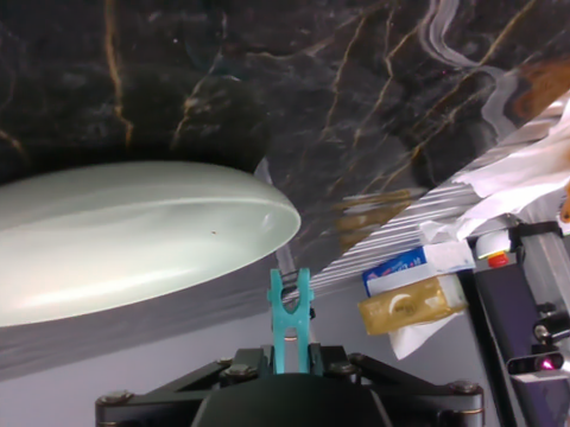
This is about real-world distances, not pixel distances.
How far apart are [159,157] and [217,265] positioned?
0.14 m

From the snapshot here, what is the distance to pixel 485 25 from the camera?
0.654 ft

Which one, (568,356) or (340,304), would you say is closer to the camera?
(568,356)

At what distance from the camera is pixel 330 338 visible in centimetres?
103.5

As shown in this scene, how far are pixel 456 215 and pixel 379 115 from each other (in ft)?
1.17

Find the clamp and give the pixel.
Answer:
(286,314)

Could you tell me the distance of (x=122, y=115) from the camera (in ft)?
0.62

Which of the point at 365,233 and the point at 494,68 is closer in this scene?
the point at 494,68

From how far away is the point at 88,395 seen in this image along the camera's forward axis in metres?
0.96

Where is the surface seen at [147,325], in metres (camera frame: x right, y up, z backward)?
(-0.182, -0.149, -0.722)

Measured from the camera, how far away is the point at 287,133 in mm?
244

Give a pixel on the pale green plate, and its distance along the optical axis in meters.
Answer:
[95,242], 0.307 meters

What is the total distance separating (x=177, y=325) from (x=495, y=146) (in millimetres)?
585

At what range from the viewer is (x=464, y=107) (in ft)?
0.90

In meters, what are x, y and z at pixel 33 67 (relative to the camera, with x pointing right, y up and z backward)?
(-0.070, 0.041, -0.152)

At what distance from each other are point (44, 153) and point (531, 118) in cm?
27.1

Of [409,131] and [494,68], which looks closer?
[494,68]

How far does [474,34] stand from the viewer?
0.20 m

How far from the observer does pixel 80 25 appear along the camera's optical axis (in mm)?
141
